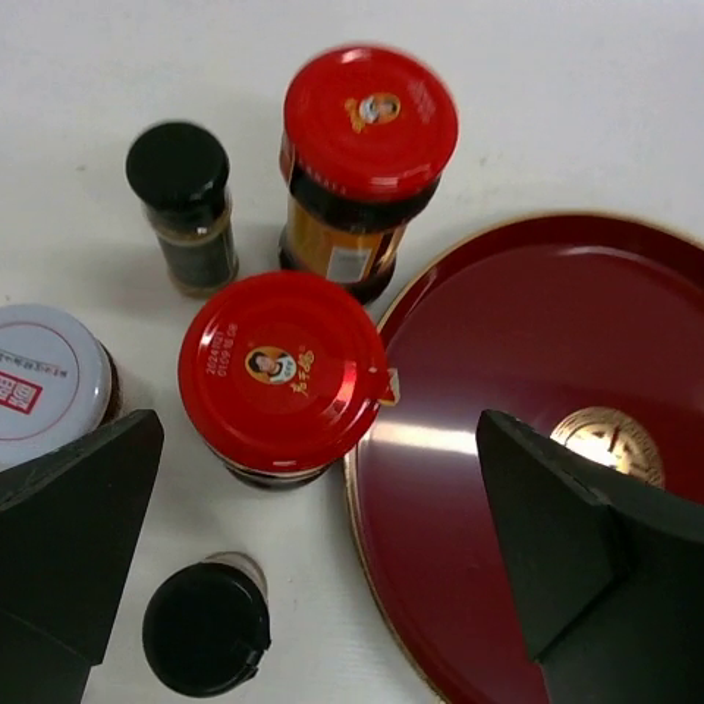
Find: distance between gripper tips and the red-capped jar at (x=370, y=118). Reply in plain English.

Roughly 12.3 cm.

Quick one: depth of the white-capped jar at (x=25, y=382)? Reply in plain English.

The depth is 20.9 cm.

How far ahead of the fingertips is the black-capped dark jar at (x=178, y=165), measured along the gripper's pointing direction? Reply in plain English.

Around 12.5 cm to go.

To get my fingers lined up with the round red tray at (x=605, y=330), which way and how far do I move sideways? Reply in plain English.

16.8 cm right or so.

By how much, and which way, is the black-capped dark jar at (x=178, y=165) off to the side of the gripper? Reply in plain English.

5.9 cm left, roughly.

